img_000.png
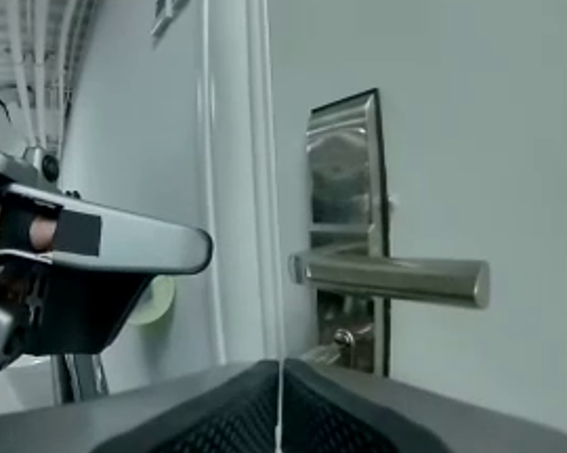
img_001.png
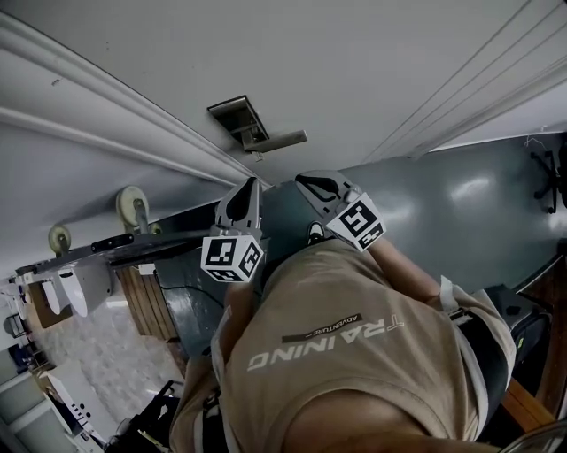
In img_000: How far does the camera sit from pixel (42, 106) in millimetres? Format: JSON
{"result_mm": 2747}
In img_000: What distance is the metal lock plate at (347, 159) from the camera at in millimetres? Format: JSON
{"result_mm": 239}
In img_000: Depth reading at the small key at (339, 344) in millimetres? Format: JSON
{"result_mm": 252}
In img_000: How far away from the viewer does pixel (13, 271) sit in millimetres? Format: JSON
{"result_mm": 144}
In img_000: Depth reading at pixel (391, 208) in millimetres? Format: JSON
{"result_mm": 222}
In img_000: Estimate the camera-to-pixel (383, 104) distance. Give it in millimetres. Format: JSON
{"result_mm": 218}
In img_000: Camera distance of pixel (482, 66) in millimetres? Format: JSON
{"result_mm": 160}
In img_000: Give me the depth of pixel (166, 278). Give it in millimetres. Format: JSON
{"result_mm": 553}
